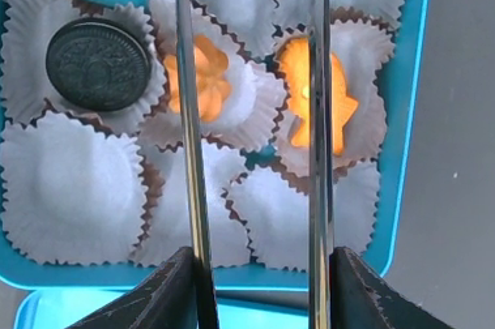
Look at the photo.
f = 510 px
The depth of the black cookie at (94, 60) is 23.6 cm.
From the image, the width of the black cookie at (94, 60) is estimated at 4.6 cm.
